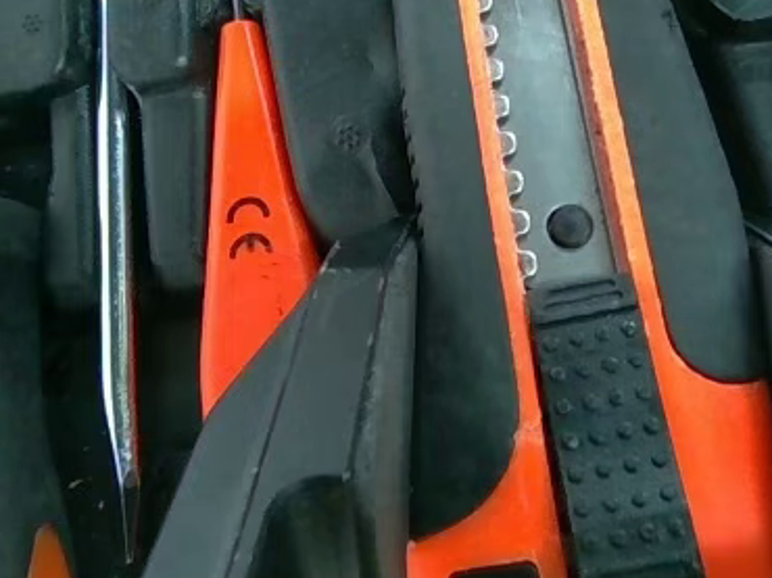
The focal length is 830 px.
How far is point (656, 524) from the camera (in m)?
0.084
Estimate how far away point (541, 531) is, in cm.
8.7
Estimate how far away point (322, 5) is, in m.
0.112
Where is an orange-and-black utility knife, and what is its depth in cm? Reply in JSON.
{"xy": [595, 453], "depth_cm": 8.8}
